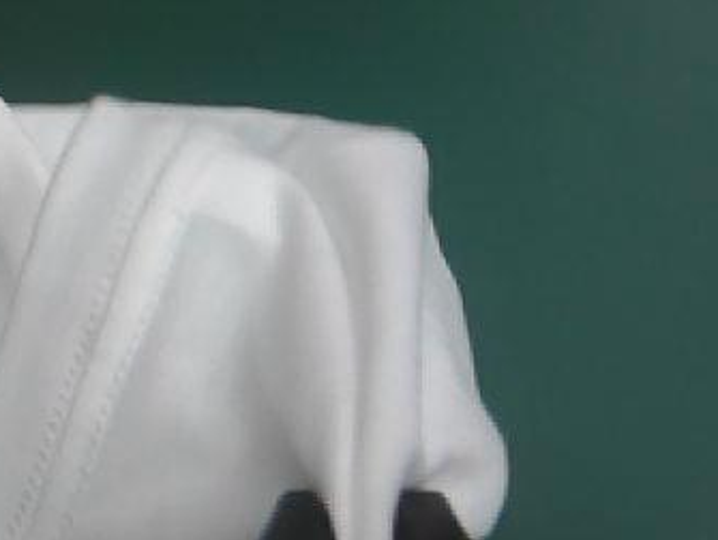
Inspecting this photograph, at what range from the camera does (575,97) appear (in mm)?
297

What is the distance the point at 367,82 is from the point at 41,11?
103 millimetres

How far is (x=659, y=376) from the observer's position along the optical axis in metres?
0.270

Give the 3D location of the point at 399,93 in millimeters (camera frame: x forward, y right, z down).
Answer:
(302, 12, -50)

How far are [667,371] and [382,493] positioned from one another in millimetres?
172

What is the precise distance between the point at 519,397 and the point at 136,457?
14.4 centimetres

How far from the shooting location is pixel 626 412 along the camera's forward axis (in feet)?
0.877

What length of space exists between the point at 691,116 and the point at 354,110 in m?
0.092

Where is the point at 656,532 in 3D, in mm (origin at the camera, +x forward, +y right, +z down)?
(258, 72, 64)

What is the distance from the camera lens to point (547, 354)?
0.273 meters

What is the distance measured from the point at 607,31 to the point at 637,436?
115 millimetres

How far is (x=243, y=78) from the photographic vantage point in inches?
12.13

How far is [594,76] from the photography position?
298 millimetres

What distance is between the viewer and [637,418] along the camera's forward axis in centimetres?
26.7

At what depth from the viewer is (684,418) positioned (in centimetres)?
26.6

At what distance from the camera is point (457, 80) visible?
0.302 metres

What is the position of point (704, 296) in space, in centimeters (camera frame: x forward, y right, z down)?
(27.5, 8.9, 0.7)

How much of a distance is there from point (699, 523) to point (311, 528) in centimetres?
17.8
